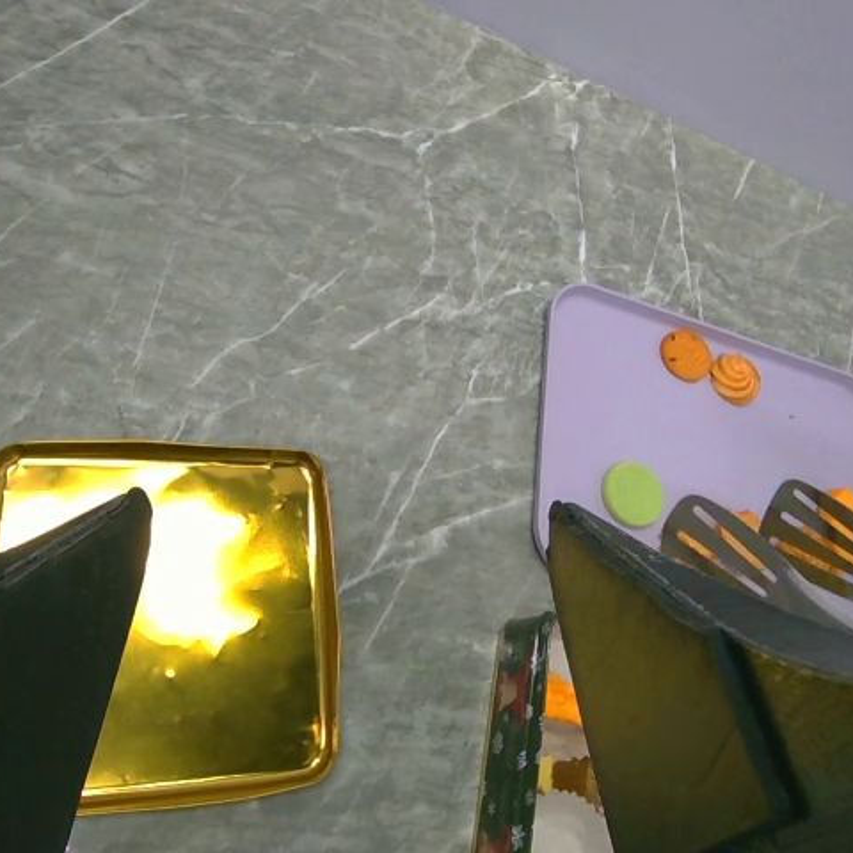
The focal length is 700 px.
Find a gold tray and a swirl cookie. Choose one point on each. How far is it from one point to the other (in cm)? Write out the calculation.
Gold tray: pixel (221, 715), depth: about 34.9 cm
Swirl cookie: pixel (734, 374), depth: about 52.1 cm
Gap in the image plane: about 39.6 cm
Depth gap = 52.1 - 34.9 = 17.2 cm
Straight-line distance = sqrt(gap in the image plane^2 + depth gap^2) = sqrt(39.6^2 + 17.2^2) = 43.2 cm
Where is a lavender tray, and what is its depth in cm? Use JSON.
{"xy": [615, 407], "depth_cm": 49.1}
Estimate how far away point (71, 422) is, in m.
0.378
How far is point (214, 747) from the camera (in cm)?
34.3
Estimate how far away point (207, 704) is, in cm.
34.9
